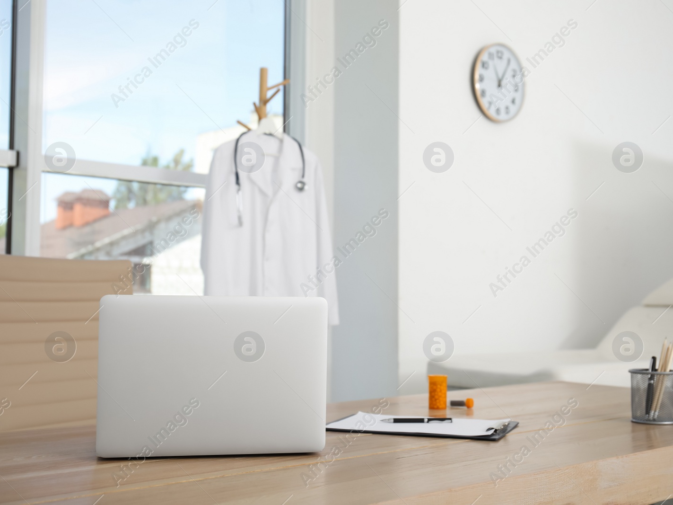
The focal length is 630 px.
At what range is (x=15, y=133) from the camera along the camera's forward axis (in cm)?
240

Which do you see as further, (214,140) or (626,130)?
(626,130)

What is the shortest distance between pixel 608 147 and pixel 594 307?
3.05 feet

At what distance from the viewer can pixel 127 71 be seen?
2.61 metres

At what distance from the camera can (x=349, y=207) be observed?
2992mm

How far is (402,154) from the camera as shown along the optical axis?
276cm

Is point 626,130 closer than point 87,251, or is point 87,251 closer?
point 87,251

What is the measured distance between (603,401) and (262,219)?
1.57m

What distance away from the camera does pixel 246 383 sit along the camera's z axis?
83cm

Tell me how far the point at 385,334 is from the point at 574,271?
131cm

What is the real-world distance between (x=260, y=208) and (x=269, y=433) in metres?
1.81

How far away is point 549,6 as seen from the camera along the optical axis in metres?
3.35

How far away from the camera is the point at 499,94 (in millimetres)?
3098

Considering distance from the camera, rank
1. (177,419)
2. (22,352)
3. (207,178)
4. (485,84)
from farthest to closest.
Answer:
(485,84)
(207,178)
(22,352)
(177,419)

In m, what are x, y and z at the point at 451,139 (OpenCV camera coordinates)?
(0.54, -0.53, 2.94)

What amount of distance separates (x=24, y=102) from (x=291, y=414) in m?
2.05

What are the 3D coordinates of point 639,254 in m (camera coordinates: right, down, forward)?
(1.85, 0.01, 3.83)

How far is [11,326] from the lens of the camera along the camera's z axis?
57.6 inches

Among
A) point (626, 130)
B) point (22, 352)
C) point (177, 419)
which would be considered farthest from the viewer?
point (626, 130)

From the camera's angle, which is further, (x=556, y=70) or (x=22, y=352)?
(x=556, y=70)

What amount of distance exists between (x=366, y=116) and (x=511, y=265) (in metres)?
1.03

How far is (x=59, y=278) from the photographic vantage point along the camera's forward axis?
158 cm

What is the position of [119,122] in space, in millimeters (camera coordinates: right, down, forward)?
(-891, -534, 2599)
